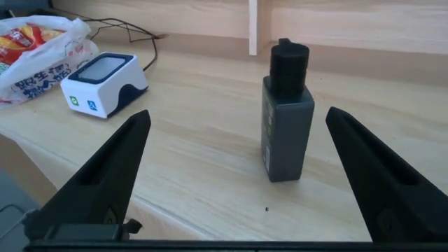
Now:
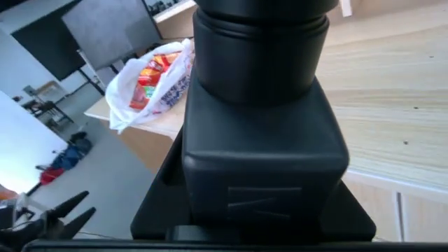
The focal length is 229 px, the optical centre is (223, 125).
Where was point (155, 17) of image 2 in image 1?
out of view
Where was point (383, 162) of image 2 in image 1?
[244, 228]
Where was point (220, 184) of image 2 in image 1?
on the gripper
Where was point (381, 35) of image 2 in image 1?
hidden
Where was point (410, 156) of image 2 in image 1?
[269, 224]
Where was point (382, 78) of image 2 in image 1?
hidden
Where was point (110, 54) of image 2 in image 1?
out of view
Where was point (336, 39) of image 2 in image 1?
[238, 75]
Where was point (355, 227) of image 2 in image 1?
on the gripper
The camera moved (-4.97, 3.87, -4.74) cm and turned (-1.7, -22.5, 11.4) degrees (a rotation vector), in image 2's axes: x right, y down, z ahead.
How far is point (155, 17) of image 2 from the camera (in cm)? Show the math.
Match in image 1: out of view, so can't triangulate
Estimated depth ≈ 94.0 cm
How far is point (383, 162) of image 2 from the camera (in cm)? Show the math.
Match in image 1: (244, 228)
Lens distortion: small
Without the rotation = (244, 228) rotated by (1.7, 22.5, -11.4) degrees = (365, 217)
Parallax in y = 217 - 162 = 55 px
Pixels from centre = 217 - 125 = 92 px
Depth = (focal length · move down - pixels from centre · move ahead) / parallax = (229 · 3.87 - 92 · (-4.74)) / 55 = (886.23 - (-436.08)) / 55 = 1322.31 / 55 = 24.0 cm
